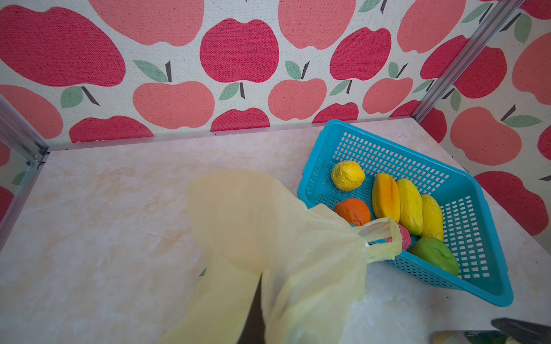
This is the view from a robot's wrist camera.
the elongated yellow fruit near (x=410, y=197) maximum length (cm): 11.8
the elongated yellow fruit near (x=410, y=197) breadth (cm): 4.8
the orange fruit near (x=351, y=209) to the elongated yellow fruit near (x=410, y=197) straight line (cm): 16.5
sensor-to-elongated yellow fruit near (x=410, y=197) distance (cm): 43.6
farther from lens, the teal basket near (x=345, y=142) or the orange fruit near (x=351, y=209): teal basket
